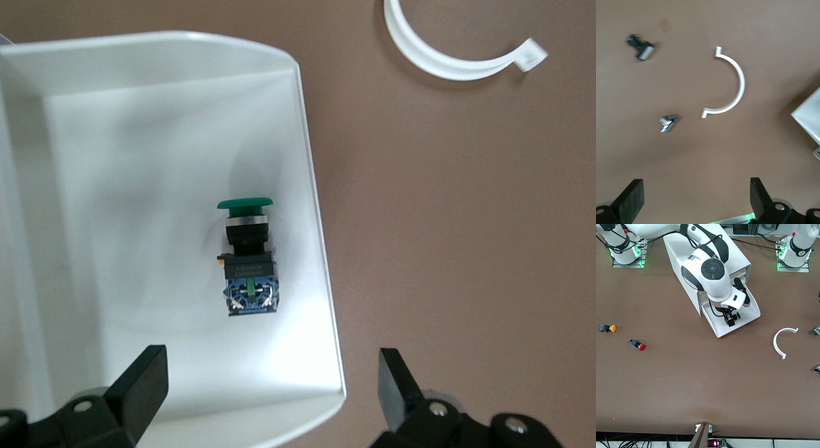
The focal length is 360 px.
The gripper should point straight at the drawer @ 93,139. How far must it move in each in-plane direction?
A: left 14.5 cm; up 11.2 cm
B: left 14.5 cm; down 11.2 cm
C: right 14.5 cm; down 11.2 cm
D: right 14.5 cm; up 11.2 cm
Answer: A
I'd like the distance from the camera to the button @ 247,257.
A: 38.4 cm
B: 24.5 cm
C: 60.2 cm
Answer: B
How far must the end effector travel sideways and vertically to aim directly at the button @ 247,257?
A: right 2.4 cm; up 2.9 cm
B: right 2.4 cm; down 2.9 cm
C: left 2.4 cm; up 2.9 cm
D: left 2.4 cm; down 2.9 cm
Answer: C
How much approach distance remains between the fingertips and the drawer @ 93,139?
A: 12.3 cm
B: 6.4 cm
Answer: A
